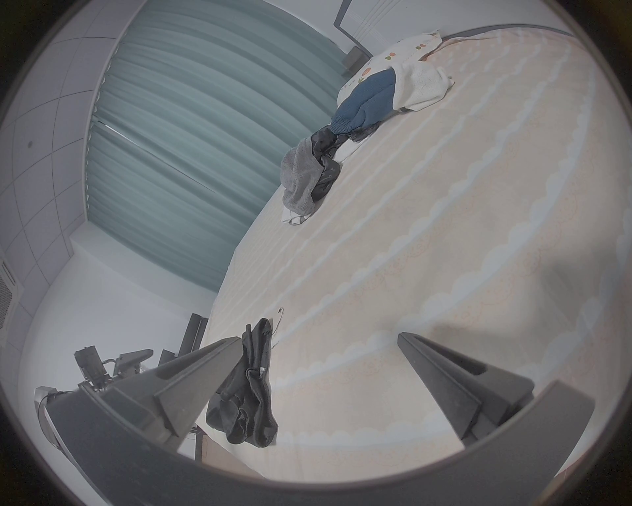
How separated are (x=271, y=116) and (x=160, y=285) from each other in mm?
2582

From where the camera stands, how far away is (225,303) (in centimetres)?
78.7

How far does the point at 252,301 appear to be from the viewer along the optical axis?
453mm

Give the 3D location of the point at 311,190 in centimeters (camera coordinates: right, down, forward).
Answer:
(-0.9, -14.0, 36.5)

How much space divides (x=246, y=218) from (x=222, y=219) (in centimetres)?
28.4

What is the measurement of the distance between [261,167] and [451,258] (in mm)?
1613

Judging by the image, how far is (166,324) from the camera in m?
1.832

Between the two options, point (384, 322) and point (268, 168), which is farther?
point (268, 168)

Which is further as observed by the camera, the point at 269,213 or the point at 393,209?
the point at 269,213

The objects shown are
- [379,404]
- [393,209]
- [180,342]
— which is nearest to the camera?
[379,404]

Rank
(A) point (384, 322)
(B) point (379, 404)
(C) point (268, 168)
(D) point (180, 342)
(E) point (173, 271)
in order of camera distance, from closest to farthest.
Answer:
(B) point (379, 404) → (A) point (384, 322) → (C) point (268, 168) → (D) point (180, 342) → (E) point (173, 271)

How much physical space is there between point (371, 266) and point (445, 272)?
79mm

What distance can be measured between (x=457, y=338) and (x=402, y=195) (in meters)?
0.167

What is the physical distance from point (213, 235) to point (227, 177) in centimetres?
73.0

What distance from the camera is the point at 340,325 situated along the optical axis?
7.01 inches

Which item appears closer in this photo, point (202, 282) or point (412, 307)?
point (412, 307)

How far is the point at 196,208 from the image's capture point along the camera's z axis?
1570 mm

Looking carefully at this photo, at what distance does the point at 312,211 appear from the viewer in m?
0.391

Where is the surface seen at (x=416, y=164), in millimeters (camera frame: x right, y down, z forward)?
(134, -119, 192)

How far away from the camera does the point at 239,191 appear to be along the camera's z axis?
1.519 m

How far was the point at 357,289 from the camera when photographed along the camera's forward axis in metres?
0.185

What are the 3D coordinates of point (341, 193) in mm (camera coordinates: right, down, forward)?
(50, -120, 330)

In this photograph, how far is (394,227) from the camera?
0.182m
